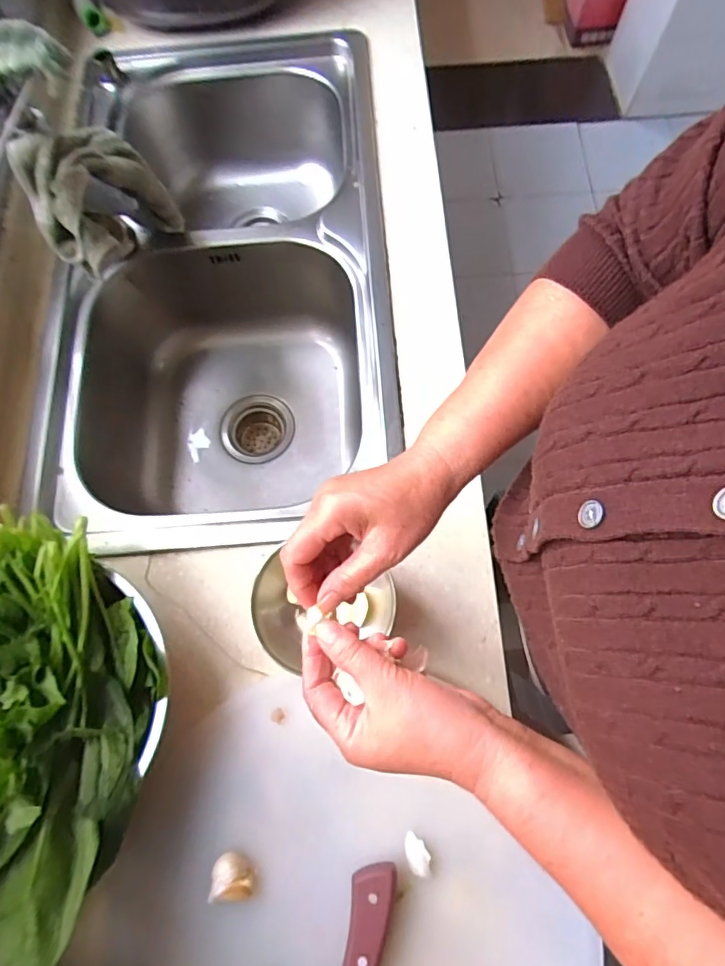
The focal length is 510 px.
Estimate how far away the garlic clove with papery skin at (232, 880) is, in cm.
41.1
